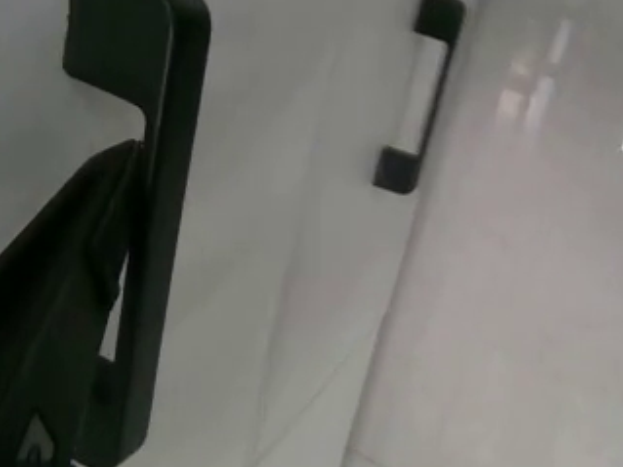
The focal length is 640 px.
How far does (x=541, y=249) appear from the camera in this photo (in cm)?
52.6

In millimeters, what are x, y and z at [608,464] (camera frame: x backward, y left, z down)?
(-544, -254, 197)

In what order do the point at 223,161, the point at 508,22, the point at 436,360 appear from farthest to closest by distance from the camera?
the point at 436,360, the point at 508,22, the point at 223,161

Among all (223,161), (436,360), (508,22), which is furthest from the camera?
(436,360)

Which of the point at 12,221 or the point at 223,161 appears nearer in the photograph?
the point at 12,221

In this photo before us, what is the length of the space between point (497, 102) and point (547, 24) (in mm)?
71

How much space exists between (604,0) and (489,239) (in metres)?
0.209

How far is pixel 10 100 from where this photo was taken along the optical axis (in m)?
0.126

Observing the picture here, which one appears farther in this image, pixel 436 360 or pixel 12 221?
pixel 436 360

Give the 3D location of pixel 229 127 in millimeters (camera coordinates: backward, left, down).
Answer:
(-204, 26, -34)

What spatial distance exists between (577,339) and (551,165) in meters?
0.148

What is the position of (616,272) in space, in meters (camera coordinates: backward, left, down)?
(-0.501, -0.243, 0.031)

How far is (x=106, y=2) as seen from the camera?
123mm

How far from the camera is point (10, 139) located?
130 mm

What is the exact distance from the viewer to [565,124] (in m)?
0.491

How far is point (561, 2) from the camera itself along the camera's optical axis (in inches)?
18.46

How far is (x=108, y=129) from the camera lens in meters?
0.152

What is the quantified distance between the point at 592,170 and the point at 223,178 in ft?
1.226

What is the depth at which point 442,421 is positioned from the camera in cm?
61.3

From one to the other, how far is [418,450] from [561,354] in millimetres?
179

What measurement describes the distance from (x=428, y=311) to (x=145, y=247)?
49.2 cm

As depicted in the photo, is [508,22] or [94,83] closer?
[94,83]

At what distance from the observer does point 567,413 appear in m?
0.551
